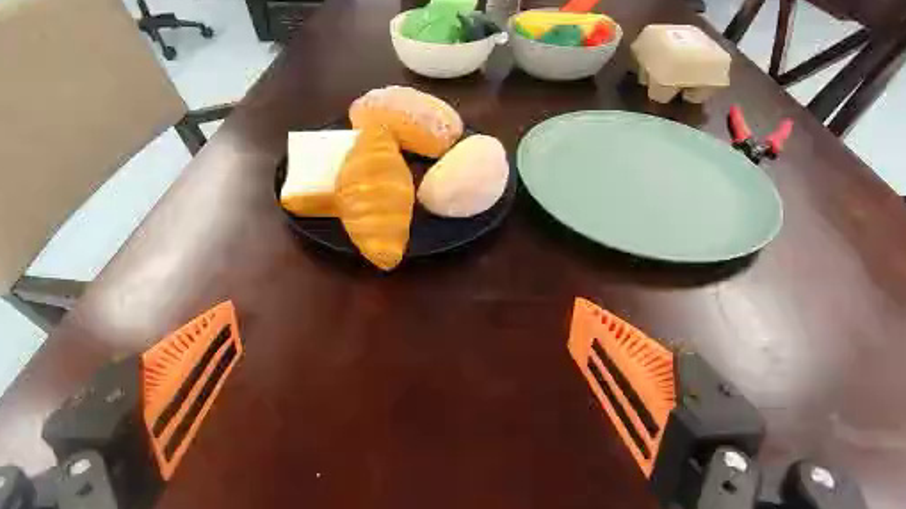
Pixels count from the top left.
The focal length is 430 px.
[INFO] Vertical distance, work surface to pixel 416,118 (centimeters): 4.9
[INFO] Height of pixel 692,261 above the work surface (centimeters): 1.5
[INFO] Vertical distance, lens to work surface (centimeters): 28.8
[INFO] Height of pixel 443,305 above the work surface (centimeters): 0.0
